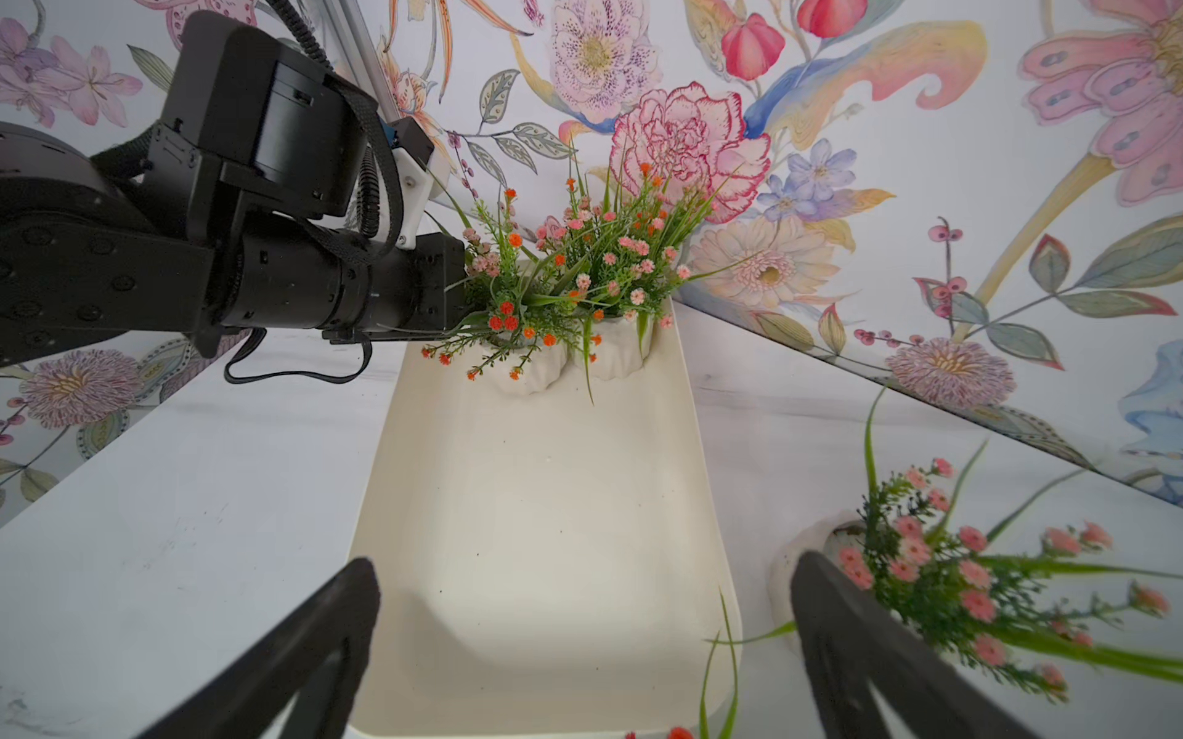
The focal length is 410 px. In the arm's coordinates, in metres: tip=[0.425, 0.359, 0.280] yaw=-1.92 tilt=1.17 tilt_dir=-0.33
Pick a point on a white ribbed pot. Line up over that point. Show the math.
White ribbed pot: at (621, 350)
Where the gripper would land: (601, 688)
Error right in the picture ≈ 0.027 m
Error up in the picture ≈ 0.238 m
Picture right, in the arm's axes = (cos(yaw), sin(yaw)) = (cos(-1.92), sin(-1.92)) = (-0.342, -0.940)
Picture up, in the arm's axes = (-sin(yaw), cos(yaw)) = (0.940, -0.342)
Move = error right × picture right + error up × picture up = 0.027 × (-0.342, -0.940) + 0.238 × (0.940, -0.342) = (0.214, -0.107) m
Target = tip + move = (0.425, 0.359) + (0.214, -0.107) = (0.639, 0.252) m
Distance to move = √(0.214² + (-0.107)²) = 0.239 m
Already lined up (within 0.02 m)? 0.239 ≥ 0.02, so no
